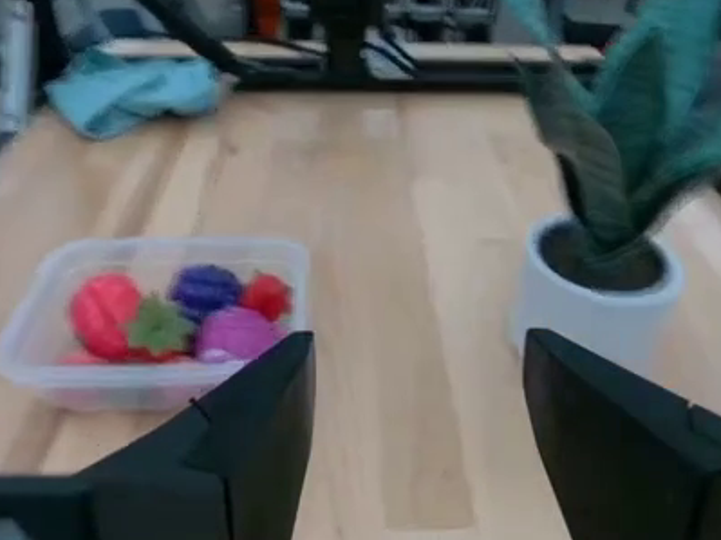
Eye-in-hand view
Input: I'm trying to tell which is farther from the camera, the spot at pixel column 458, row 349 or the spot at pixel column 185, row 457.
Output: the spot at pixel column 458, row 349
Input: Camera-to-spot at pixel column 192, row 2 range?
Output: 2268 millimetres
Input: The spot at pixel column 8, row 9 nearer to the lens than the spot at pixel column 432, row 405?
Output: no
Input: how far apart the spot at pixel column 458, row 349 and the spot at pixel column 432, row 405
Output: 52 millimetres
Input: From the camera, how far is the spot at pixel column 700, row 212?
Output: 538 millimetres
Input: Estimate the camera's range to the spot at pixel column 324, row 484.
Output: 321 millimetres
